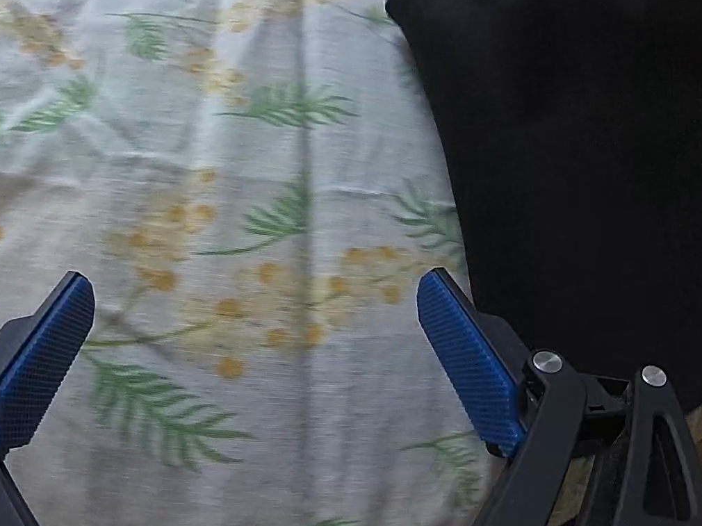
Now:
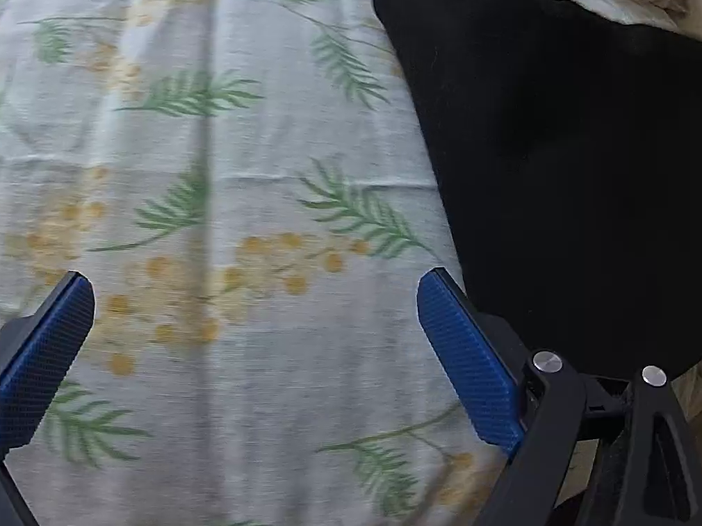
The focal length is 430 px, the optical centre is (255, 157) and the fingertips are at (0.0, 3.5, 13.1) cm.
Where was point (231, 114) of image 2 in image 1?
[327, 129]
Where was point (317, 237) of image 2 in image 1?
[410, 252]
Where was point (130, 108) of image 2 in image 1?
[233, 114]
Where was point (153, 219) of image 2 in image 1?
[261, 225]
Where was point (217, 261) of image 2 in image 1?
[322, 269]
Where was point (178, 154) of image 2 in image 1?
[283, 163]
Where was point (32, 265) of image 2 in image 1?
[135, 265]
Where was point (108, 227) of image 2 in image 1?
[216, 231]
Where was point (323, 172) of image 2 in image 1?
[412, 191]
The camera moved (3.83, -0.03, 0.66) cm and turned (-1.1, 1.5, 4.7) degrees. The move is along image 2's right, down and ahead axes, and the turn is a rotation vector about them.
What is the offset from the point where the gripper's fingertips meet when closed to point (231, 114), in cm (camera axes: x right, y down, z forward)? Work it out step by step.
Match in image 1: (327, 129)
Lens distortion: small
With the camera's turn undone = (327, 129) rotated by (1.1, -1.5, -4.7) degrees = (313, 115)
Parallax in x = 313 - 231 = 82 px
Pixels from centre = 313 - 255 = 58 px
Depth = (focal length * move right - pixels from centre * move ahead) / parallax = (430 * 3.83 - 58 * 0.66) / 82 = (1646.9 - 38.28) / 82 = 1608.62 / 82 = 19.6 cm
Right of the camera = (x - centre x) * depth / focal length = (231 - 255) * 19.6 / 430 = -1.1 cm
Down from the camera = (y - centre y) * depth / focal length = (114 - 157) * 19.6 / 430 = -2.0 cm
From the fingertips = (right, down, depth) - fingertips = (-1.1, -2.0, 19.6) - (0.0, 3.5, 13.1) = (-1.1, -5.5, 6.5) cm
Between the fingers? no
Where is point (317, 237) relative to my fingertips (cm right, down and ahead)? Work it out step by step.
Match in image 1: (410, 252)
Lens distortion: too large to triangulate
Depth: about 16.3 cm
Right of the camera = (x - centre x) * depth / focal length = (317 - 255) * 16.3 / 430 = 2.4 cm
Down from the camera = (y - centre y) * depth / focal length = (237 - 157) * 16.3 / 430 = 3.0 cm
From the fingertips = (right, down, depth) - fingertips = (2.4, 3.0, 16.3) - (0.0, 3.5, 13.1) = (2.4, -0.5, 3.2) cm
Between the fingers? no
